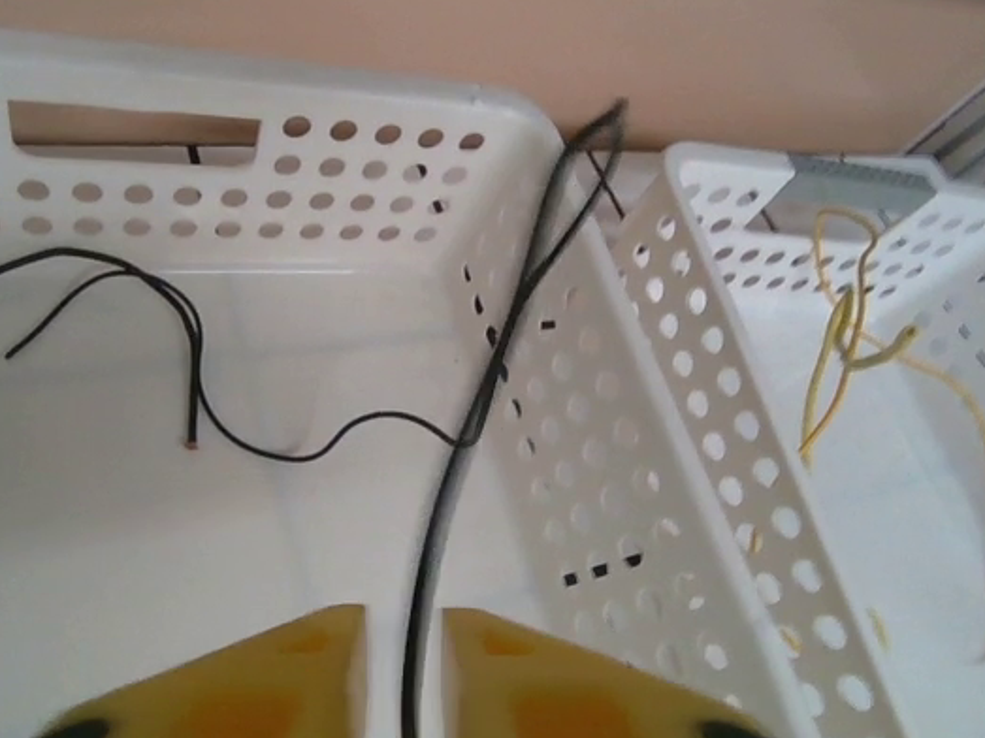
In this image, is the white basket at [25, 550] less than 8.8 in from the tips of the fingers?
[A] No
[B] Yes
B
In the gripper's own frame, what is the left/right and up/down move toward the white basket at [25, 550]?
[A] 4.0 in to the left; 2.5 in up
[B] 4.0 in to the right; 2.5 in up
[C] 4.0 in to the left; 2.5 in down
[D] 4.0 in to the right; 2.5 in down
C
